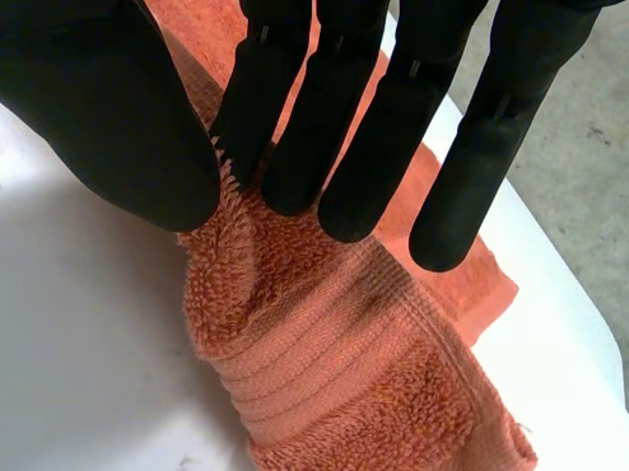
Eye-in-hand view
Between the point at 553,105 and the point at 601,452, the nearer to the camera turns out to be the point at 601,452.
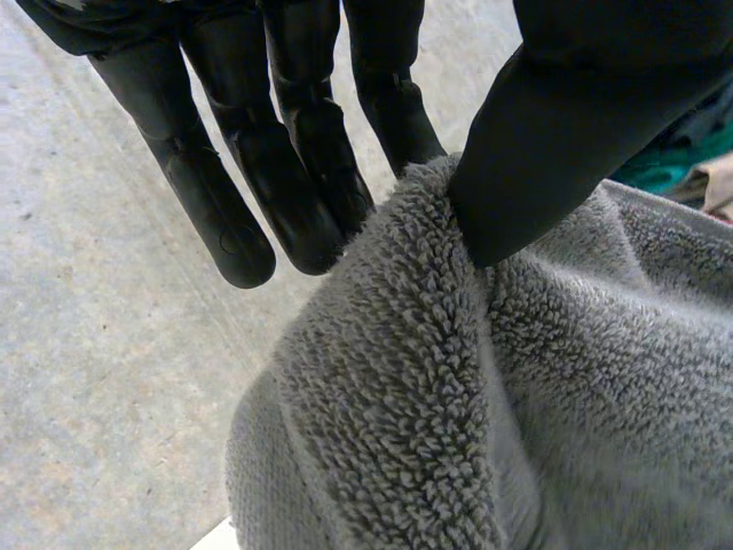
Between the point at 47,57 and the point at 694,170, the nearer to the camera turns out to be the point at 694,170.
